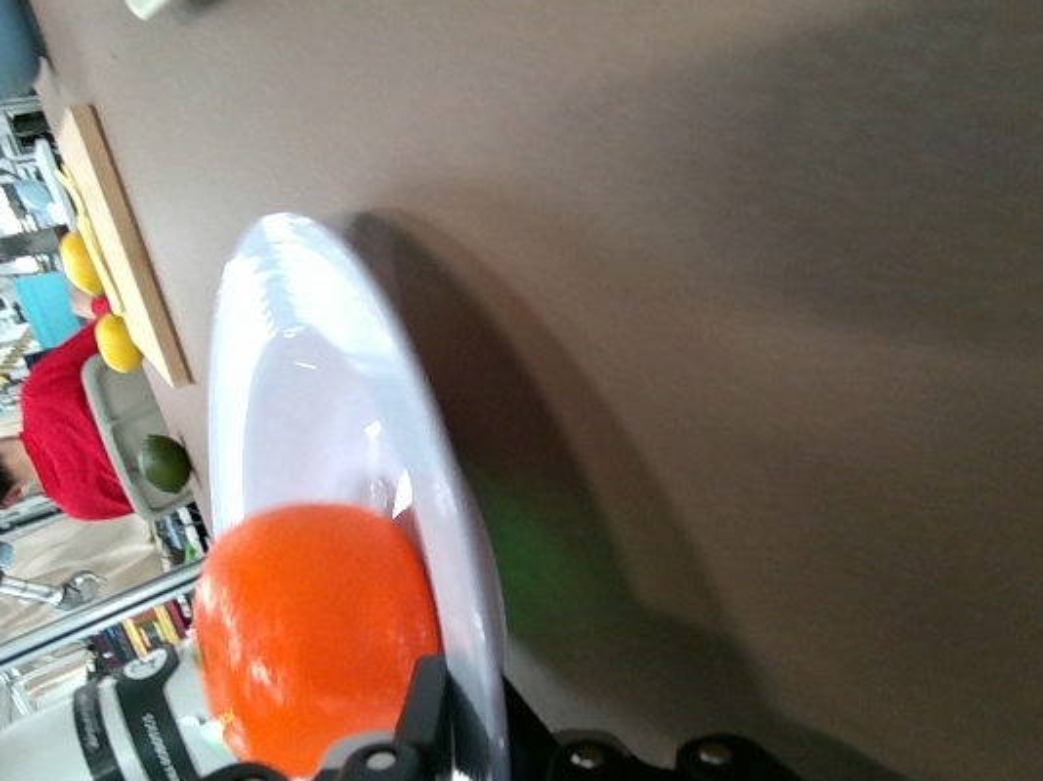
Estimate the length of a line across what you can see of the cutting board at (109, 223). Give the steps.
Real size ≈ 24.2 cm
Opposite edges: (68, 109), (165, 379)
Size in pixels = √((165 − 68)² + (379 − 109)²) = 287 px
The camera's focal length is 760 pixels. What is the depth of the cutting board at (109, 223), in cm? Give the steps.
Depth = focal length × real size / size in pixels = 760 × 24.2 / 287 = 64.1 cm
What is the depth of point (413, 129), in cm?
16.1
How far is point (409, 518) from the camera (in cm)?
19.3
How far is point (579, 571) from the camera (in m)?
0.167
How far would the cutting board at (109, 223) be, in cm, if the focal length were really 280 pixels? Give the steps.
Depth = focal length × real size / size in pixels = 280 × 24.2 / 287 = 23.6 cm
